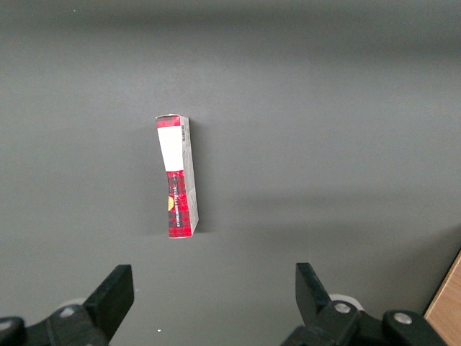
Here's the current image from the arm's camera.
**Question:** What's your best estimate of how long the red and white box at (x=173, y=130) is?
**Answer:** 21.2 centimetres

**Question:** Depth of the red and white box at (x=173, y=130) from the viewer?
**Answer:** 43.7 centimetres

